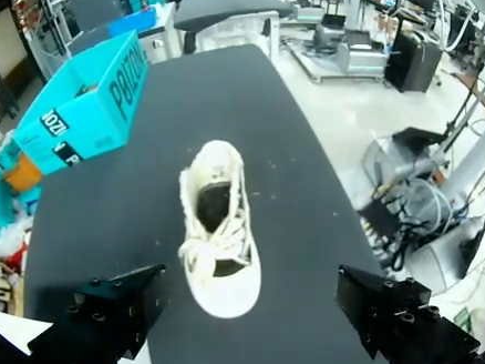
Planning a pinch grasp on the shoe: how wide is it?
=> 7.9 cm.
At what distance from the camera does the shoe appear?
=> 25.8 cm.
